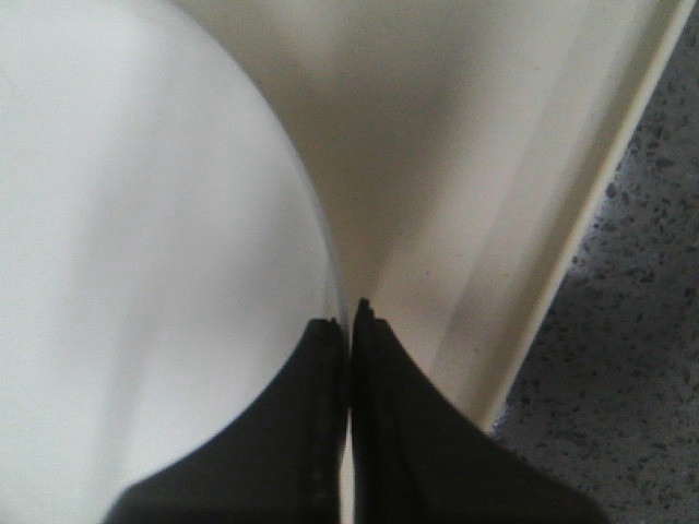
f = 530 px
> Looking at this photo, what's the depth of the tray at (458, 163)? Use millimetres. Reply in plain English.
The camera sees the tray at (458, 163) at a depth of 141 millimeters.
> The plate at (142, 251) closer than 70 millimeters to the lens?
No.
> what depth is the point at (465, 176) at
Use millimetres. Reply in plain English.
Measured from the camera, the point at (465, 176) is 141 millimeters away.
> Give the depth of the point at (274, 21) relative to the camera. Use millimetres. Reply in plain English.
The point at (274, 21) is at a depth of 145 millimeters.
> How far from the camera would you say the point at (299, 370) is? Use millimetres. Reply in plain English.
The point at (299, 370) has a depth from the camera of 96 millimeters.
